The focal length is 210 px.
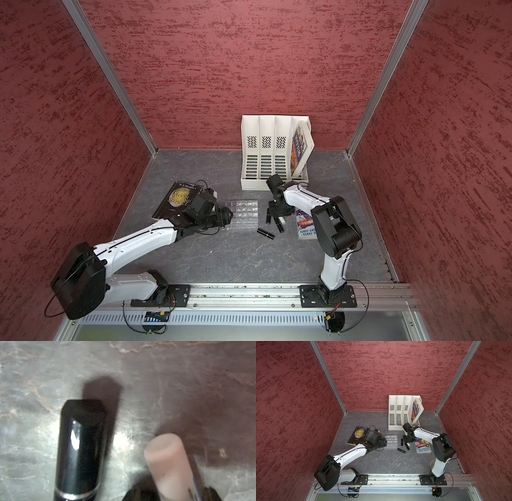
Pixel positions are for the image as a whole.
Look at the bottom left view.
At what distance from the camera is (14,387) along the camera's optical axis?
0.112m

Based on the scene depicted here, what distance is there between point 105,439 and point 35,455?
47mm

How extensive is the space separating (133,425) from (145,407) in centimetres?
1.1

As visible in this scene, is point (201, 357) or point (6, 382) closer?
point (201, 357)

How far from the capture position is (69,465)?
0.100 metres

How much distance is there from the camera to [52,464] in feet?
0.418

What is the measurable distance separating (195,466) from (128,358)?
0.063 meters

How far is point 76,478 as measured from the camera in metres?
0.103

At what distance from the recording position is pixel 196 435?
0.103 metres

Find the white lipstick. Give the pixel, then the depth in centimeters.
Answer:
(177, 491), 9.8 centimeters

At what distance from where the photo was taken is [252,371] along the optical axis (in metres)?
0.084

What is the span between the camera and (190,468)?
0.100 m

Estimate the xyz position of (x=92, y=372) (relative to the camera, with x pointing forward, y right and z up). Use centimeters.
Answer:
(10.0, -1.6, 2.2)

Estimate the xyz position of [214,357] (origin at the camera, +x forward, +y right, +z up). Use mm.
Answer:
(85, 39, 27)

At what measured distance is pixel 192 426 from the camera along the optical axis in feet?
0.332

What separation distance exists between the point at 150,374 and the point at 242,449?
0.059m

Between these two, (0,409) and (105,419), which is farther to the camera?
(0,409)
